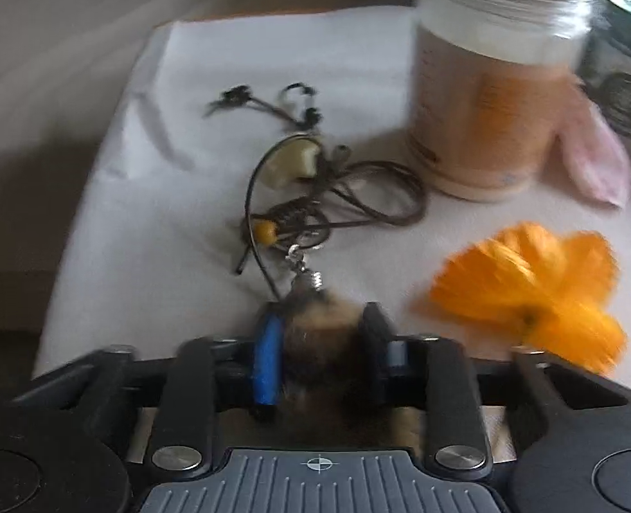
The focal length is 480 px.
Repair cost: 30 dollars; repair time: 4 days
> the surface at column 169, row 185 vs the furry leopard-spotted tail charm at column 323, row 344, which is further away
The surface at column 169, row 185 is further.
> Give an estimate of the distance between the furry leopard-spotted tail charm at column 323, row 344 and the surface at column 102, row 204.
Close to 15.2 cm.
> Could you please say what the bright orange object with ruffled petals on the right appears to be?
A flower
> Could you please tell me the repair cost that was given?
The repair cost is 30 dollars.
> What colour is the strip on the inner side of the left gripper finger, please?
The strip is blue.
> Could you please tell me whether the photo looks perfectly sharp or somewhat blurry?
The photo looks somewhat soft and blurry.
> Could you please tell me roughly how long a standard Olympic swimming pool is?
A standard Olympic swimming pool is 50 metres long.
